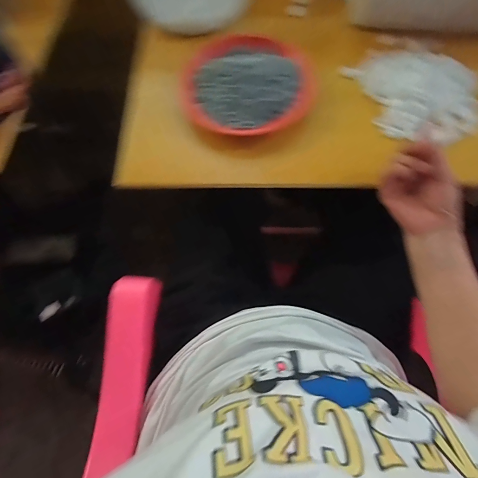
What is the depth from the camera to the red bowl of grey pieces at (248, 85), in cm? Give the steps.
Edge pixels: (181, 85), (316, 85)
Real size across the line of sight ≈ 20.0 cm
Apparent size = 316 - 181 = 135 px
Focal length ≈ 310 px
Distance = focal length × real size / apparent size = 310 × 20.0 / 135 = 45.9 cm
